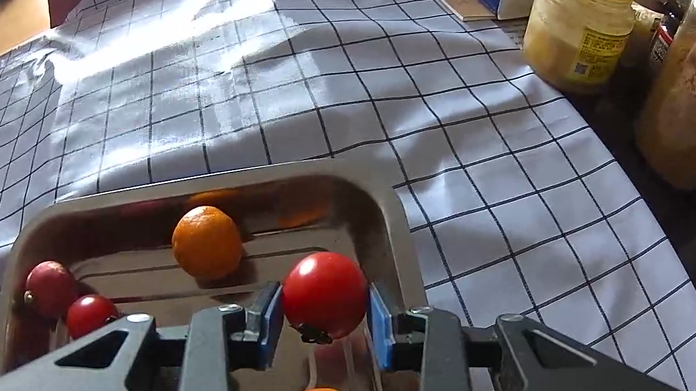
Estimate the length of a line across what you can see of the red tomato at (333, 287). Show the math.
Physical span: about 2.8 cm
Edges: (295, 328), (356, 263)
Span in pixels = sqrt((356 - 295)^2 + (328 - 263)^2) = 89 px
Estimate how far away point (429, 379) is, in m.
0.064
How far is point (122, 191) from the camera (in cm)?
23.3
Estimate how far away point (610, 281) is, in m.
0.208
